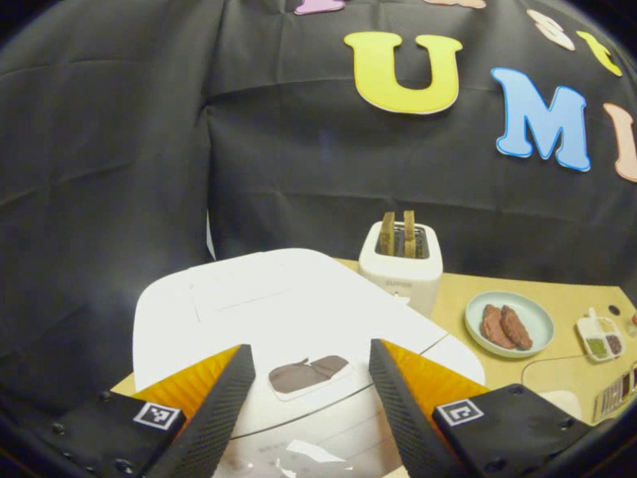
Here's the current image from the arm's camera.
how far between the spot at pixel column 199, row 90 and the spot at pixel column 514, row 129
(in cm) It comes to 104.1 centimetres.
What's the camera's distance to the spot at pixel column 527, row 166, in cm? Maybe 52.3 centimetres.
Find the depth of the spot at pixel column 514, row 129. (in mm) 503 millimetres, roughly.
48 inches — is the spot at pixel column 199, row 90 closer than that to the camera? Yes
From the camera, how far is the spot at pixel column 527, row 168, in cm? Somewhere near 52.4 centimetres.
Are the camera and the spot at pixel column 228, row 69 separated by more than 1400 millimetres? No
